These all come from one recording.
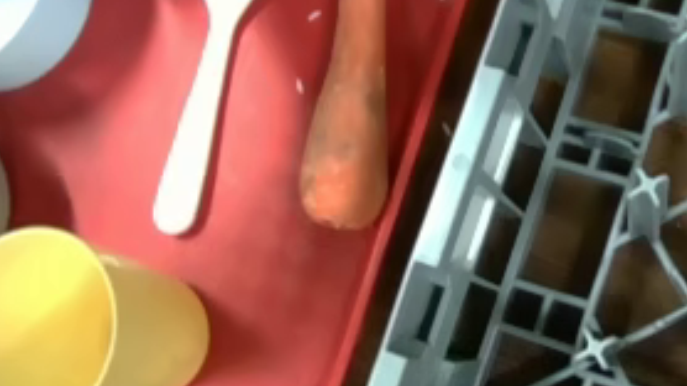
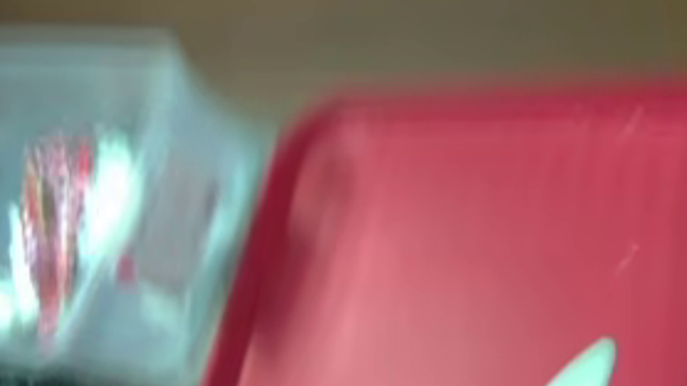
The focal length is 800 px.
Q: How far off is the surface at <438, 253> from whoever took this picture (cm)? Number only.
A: 44.2
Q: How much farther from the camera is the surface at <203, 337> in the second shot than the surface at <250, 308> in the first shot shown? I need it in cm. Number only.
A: 12.0
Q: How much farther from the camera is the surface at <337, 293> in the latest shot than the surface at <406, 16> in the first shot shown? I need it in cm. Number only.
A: 9.1
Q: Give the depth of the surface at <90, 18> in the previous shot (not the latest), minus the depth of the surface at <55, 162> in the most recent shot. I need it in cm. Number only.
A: -15.0
